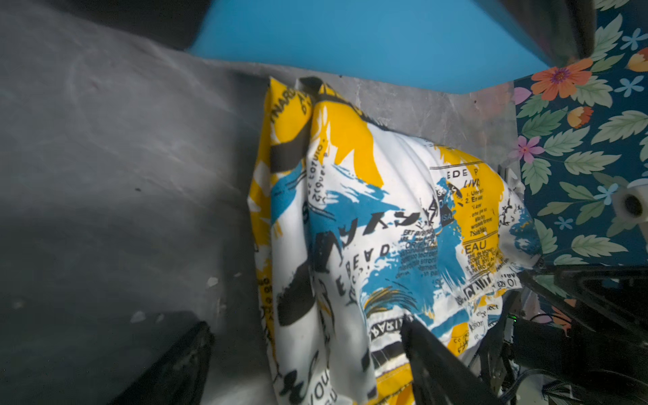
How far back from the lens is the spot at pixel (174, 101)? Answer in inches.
3.7
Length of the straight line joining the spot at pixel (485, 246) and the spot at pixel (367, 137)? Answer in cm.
18.8
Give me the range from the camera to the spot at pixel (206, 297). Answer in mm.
99
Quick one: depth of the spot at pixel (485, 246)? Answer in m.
0.214
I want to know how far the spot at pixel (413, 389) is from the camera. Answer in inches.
3.6
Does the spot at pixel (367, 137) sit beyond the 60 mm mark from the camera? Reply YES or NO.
YES.
